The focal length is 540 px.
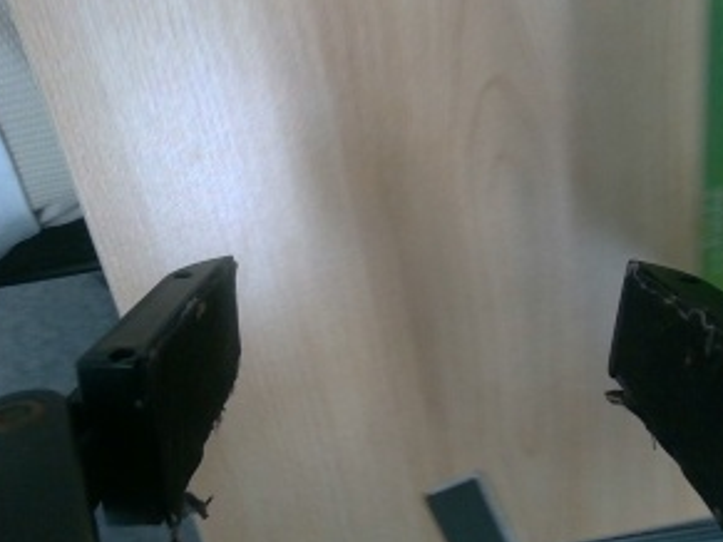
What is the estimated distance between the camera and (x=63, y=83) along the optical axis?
15.1 centimetres

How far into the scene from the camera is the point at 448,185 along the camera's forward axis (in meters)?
0.16

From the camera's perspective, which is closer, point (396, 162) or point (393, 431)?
point (396, 162)

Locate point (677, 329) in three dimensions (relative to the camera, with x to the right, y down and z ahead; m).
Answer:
(0.048, 0.009, 0.082)

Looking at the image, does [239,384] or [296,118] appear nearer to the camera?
[296,118]

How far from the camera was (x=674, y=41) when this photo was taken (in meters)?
0.15

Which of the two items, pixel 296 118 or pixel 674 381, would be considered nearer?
pixel 674 381

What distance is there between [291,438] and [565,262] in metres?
0.11

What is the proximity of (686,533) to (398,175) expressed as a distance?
0.17m

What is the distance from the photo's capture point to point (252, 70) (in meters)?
0.15

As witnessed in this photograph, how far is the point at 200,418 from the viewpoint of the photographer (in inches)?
3.27

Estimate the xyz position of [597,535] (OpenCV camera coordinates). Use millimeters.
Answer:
(88, 99, 200)

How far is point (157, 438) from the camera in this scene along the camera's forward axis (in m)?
0.07

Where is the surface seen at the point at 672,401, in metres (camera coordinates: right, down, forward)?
(0.049, 0.020, 0.083)

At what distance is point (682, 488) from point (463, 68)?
168mm

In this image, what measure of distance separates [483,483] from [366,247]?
97mm

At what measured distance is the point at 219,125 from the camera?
15.4 centimetres

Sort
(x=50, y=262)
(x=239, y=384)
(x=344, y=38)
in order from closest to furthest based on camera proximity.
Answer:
(x=344, y=38) → (x=239, y=384) → (x=50, y=262)

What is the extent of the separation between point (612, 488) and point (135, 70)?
0.21m

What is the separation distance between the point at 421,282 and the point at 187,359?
10.0cm

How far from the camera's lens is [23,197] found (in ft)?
0.75

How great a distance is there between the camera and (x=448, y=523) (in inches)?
7.76

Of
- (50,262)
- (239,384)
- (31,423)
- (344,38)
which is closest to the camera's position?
(31,423)
